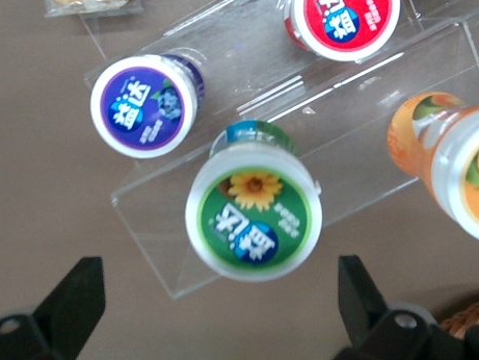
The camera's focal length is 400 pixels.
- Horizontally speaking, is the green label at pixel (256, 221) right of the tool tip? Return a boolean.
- true
